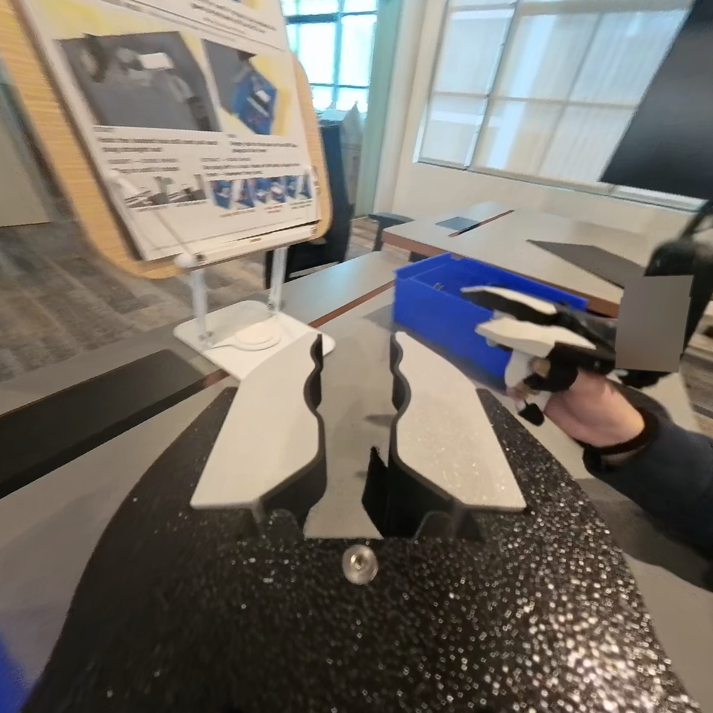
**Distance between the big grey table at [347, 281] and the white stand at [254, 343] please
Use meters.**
Between the big grey table at [347, 281] and the white stand at [254, 343], the distance is 0.338 m.

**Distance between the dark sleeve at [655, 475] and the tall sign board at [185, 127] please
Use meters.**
Between the dark sleeve at [655, 475] and the tall sign board at [185, 127], the distance is 0.557 m.

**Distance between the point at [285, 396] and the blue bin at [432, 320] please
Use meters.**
Between the point at [285, 396] and the blue bin at [432, 320], the distance is 0.478 m.

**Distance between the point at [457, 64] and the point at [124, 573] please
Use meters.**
Between the point at [457, 64] and the point at [124, 573], the distance is 4.781 m.

